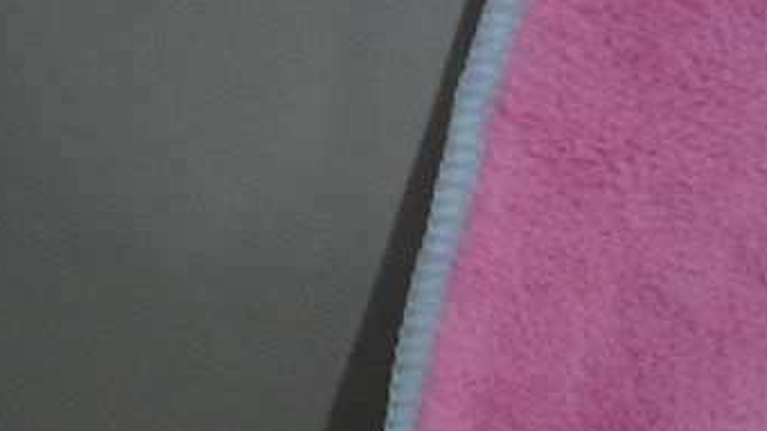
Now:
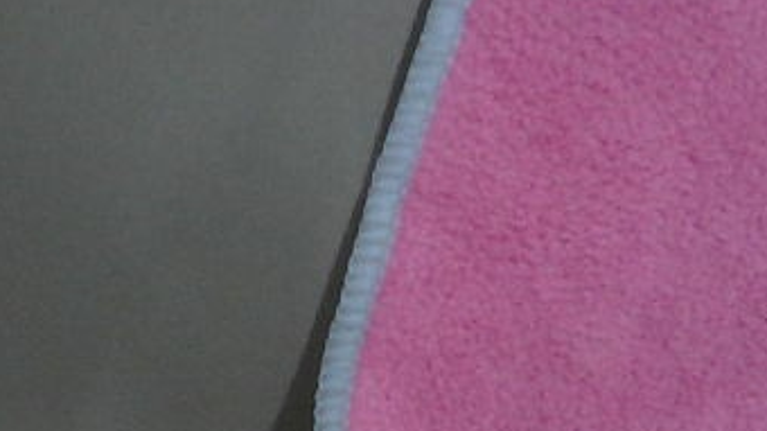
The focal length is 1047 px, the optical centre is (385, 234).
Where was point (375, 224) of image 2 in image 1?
[460, 146]
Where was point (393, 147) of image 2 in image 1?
[475, 63]
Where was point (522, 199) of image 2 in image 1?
[611, 121]
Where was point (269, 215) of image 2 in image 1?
[345, 135]
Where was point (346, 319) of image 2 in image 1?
[432, 249]
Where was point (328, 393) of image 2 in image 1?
[409, 324]
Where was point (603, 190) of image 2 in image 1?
[696, 112]
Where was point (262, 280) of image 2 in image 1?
[339, 204]
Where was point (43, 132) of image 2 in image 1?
[109, 42]
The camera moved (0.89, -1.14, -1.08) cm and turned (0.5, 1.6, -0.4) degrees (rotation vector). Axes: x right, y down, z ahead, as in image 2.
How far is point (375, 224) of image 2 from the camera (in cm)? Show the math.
Match in image 1: (460, 146)
Lens distortion: small
Corrected for the turn = (460, 146) rotated by (-0.5, -1.6, 0.4) degrees = (431, 156)
Shift in y = 156 - 224 = -68 px
Pixels from centre = 156 - 234 = -78 px
Depth = (focal length * move down - pixels from centre * move ahead) / shift = (1047 * (-1.14) - (-78) * (-1.08)) / (-68) = (-1193.58 - 84.24) / (-68) = -1277.82 / (-68) = 18.8 cm
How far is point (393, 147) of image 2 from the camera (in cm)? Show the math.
Match in image 1: (475, 63)
Lens distortion: small
Corrected for the turn = (475, 63) rotated by (-0.5, -1.6, 0.4) degrees = (447, 73)
Shift in y = 73 - 147 = -74 px
Pixels from centre = 73 - 234 = -161 px
Depth = (focal length * move down - pixels from centre * move ahead) / shift = (1047 * (-1.14) - (-161) * (-1.08)) / (-74) = (-1193.58 - 173.88) / (-74) = -1367.46 / (-74) = 18.5 cm
